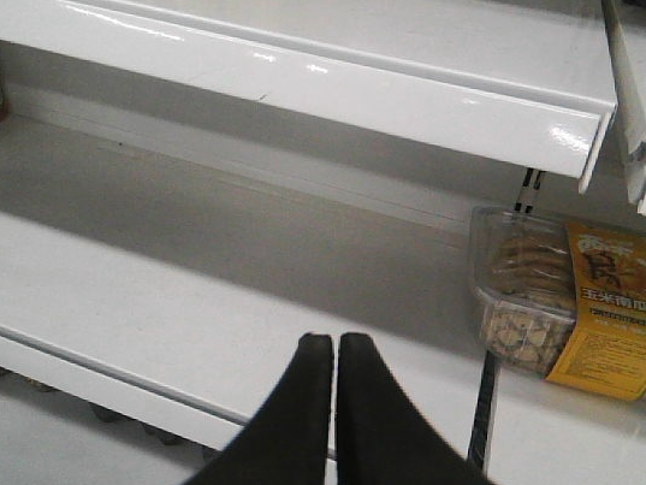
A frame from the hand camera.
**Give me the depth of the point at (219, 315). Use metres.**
0.563m.

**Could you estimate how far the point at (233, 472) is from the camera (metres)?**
0.071m.

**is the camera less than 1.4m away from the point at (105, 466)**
Yes.

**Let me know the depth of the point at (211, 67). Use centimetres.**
30.4cm.

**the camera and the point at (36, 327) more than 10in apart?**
Yes.

